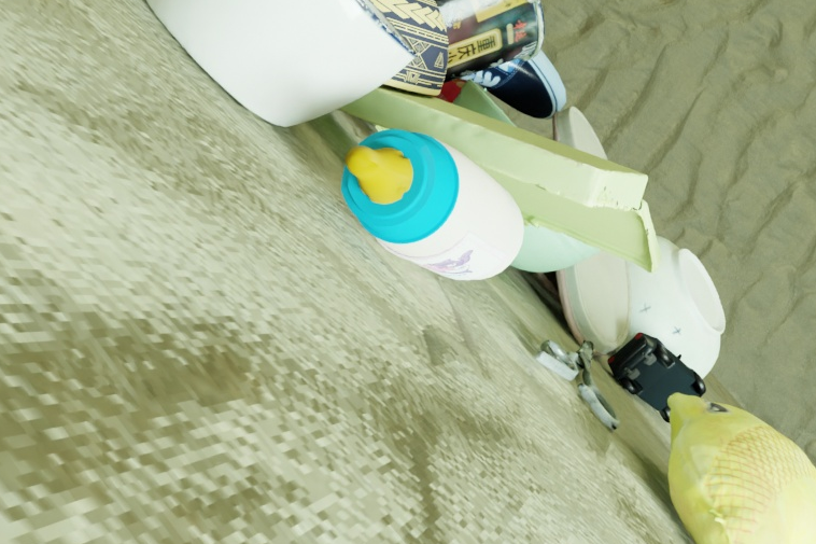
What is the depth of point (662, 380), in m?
0.745
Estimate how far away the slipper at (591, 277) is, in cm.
81.9
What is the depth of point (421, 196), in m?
0.390
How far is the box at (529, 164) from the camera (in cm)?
53.1
